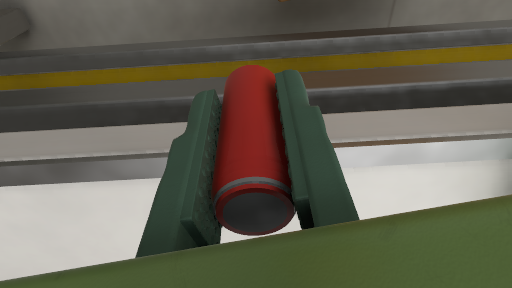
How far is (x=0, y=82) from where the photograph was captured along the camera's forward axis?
114.8cm

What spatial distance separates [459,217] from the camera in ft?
0.142

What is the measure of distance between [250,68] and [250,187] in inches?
2.83

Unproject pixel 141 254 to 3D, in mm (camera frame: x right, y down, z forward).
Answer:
(-28, 27, 69)

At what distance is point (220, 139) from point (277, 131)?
0.068 feet

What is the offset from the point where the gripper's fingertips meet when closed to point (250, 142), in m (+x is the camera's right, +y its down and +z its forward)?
(0.001, 0.028, -0.052)

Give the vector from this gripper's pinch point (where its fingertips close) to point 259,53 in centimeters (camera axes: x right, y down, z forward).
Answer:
(1.1, -18.0, 51.5)

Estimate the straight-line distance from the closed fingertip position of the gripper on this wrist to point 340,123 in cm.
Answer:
20.7

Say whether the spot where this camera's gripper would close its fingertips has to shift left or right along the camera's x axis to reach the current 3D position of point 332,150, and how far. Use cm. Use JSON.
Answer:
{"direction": "right", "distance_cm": 2.4}

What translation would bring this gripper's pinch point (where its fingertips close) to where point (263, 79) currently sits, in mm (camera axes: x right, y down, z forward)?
(6, 0, -16)

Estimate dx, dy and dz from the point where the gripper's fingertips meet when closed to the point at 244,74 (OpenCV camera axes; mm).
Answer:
(-2, -3, -14)

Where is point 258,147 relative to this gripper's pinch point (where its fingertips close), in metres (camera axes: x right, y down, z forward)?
(0.004, 0.030, -0.054)

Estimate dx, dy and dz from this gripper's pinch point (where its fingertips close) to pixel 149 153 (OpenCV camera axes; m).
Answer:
(-0.110, 0.039, 0.160)

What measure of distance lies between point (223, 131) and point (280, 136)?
21 mm

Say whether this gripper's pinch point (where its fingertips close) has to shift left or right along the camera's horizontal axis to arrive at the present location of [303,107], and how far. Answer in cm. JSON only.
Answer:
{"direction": "right", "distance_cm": 1.9}

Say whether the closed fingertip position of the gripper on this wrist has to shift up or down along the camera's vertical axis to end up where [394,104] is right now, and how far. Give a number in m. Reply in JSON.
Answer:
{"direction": "up", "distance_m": 0.035}

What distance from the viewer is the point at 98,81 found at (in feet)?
3.788

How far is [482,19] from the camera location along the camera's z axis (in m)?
1.037

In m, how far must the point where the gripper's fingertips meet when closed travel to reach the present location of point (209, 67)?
1.036

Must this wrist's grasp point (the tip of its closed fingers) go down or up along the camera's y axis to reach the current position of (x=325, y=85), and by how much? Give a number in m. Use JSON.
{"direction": "up", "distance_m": 0.063}
